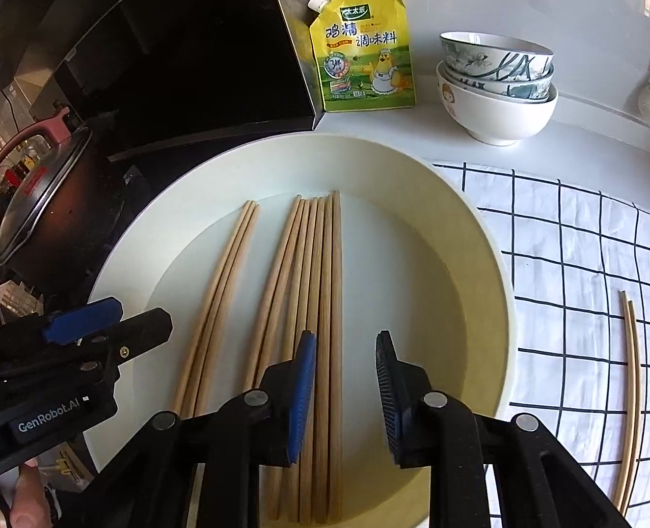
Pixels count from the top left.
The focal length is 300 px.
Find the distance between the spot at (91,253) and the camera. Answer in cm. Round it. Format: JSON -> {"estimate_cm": 25}
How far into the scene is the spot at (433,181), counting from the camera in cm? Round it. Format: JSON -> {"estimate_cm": 17}
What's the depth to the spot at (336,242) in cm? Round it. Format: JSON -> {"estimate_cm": 22}
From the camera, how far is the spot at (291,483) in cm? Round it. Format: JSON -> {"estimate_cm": 14}
